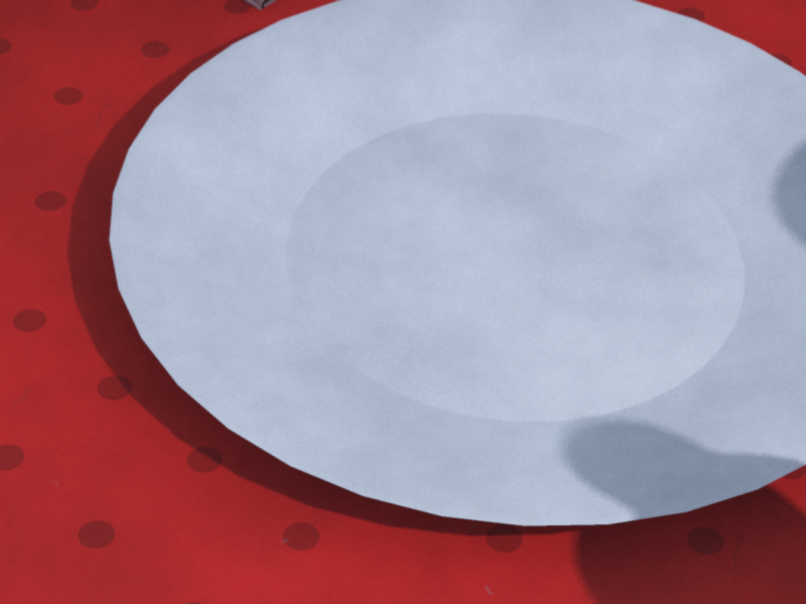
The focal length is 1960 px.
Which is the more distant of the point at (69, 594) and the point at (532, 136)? the point at (532, 136)
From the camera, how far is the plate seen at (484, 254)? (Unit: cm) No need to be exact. 58 centimeters
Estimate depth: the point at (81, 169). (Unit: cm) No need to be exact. 61 centimeters
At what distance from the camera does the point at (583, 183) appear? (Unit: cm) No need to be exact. 61 centimeters
